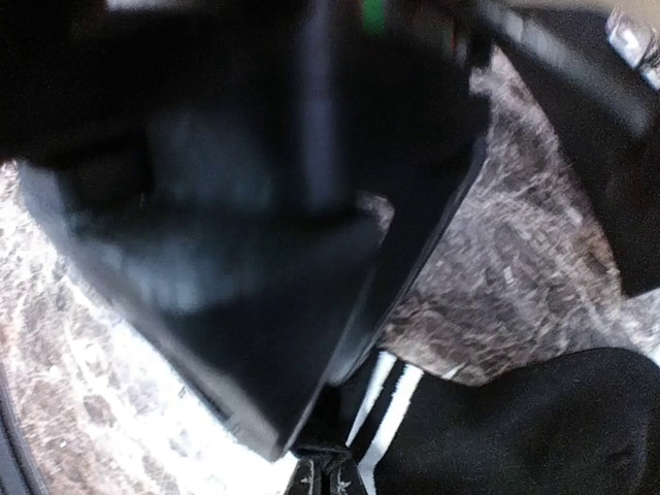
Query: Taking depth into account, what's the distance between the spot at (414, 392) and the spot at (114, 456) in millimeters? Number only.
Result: 112
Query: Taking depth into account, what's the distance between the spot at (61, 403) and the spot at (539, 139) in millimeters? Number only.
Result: 196
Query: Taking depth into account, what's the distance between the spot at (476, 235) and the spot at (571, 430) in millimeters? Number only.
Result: 70
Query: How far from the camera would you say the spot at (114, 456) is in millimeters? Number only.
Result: 103
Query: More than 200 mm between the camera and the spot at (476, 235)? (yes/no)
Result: no
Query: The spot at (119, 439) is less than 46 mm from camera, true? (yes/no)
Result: no
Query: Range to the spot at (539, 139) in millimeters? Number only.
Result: 86
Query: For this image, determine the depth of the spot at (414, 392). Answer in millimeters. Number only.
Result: 90
